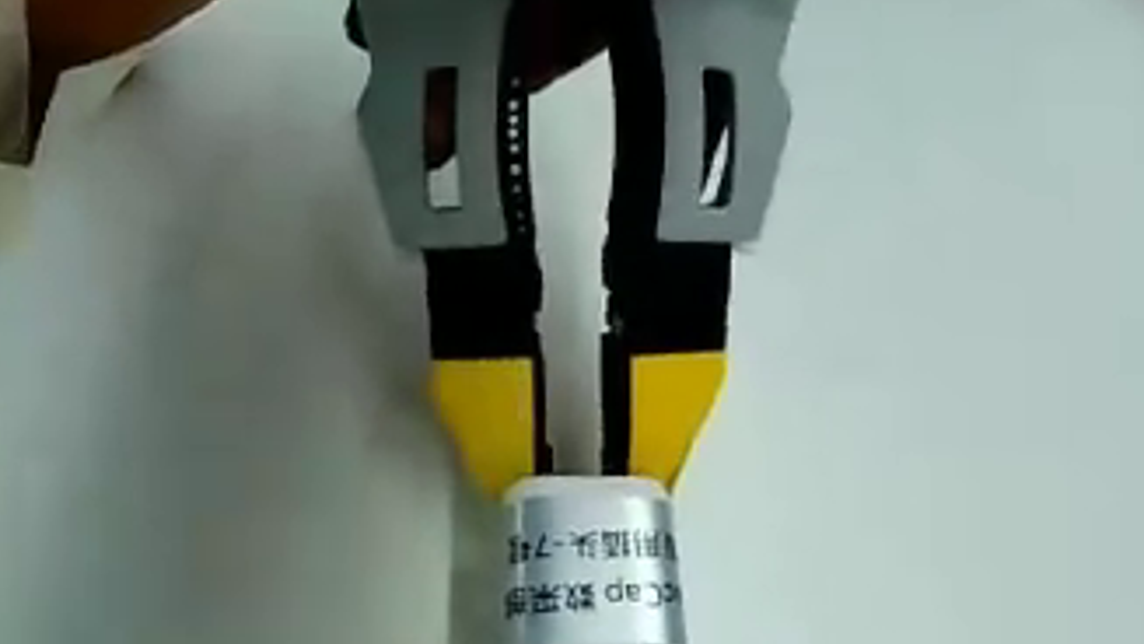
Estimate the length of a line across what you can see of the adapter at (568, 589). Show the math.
True size ≈ 3.2 cm
Edges: (505, 589), (680, 589)
Size in the image = 680 - 505 = 175 px
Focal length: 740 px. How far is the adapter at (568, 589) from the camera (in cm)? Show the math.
Depth = focal length · true size / size in the image = 740 · 3.2 / 175 = 13.5 cm
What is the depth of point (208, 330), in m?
0.202
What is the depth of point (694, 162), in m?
0.136
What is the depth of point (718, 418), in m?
0.205
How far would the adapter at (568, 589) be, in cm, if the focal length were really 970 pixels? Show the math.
Depth = focal length · true size / size in the image = 970 · 3.2 / 175 = 17.7 cm
